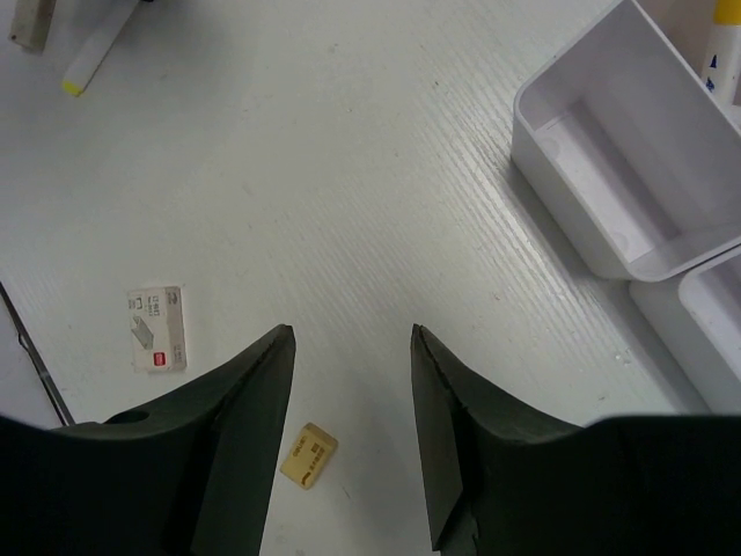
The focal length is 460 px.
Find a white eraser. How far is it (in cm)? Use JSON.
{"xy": [155, 307], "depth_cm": 29.5}
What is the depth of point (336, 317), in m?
0.28
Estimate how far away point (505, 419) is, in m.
0.07
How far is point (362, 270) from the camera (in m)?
0.28
